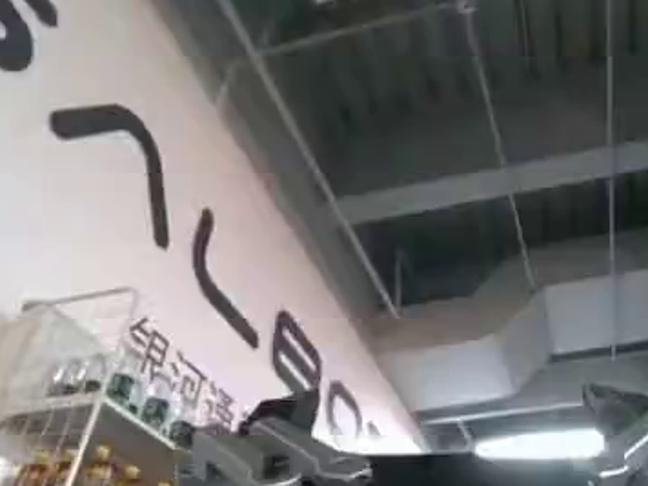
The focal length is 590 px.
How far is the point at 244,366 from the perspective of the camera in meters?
0.322

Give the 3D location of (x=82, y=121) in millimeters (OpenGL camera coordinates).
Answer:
(-88, 45, -231)

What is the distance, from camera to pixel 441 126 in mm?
456

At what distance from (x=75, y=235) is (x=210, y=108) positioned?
12.1cm

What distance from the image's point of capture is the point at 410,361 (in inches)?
21.52

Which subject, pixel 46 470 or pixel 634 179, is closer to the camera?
pixel 46 470

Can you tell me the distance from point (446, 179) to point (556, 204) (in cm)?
15.7

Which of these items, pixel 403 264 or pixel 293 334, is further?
pixel 403 264

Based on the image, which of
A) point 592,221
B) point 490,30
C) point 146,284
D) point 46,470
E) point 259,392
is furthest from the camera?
point 592,221

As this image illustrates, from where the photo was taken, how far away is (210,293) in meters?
0.300

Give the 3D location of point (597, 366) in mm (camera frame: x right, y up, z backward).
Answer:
(317, -143, -643)

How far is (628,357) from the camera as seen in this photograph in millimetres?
633

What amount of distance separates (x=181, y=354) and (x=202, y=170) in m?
0.093

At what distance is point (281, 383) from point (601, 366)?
449mm

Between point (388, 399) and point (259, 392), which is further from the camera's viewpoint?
point (388, 399)

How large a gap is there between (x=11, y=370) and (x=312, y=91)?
1.070 feet

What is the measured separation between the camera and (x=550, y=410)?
27.72 inches

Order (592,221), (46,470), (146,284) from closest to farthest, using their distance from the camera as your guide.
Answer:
(46,470) → (146,284) → (592,221)

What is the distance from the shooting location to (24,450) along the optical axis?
0.172 meters

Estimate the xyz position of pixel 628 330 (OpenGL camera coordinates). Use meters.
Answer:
(0.319, -0.091, -0.578)

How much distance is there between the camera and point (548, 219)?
1.782 ft

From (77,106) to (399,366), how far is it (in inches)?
15.71

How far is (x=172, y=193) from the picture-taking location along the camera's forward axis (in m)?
0.279
